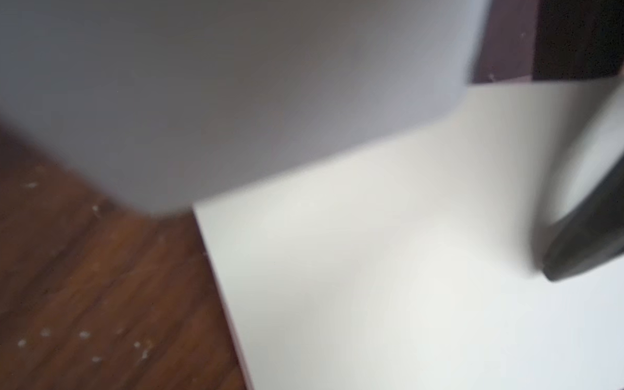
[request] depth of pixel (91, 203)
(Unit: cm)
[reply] The camera is 8.5 centimeters from pixel (91, 203).
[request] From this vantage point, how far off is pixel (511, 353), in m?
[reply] 0.092 meters, roughly.
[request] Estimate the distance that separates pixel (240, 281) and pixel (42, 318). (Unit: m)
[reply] It comes to 0.041 meters.
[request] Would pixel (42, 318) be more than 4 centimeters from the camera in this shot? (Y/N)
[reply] Y
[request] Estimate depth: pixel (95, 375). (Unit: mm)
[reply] 82 millimeters.
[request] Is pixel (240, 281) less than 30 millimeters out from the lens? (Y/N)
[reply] N
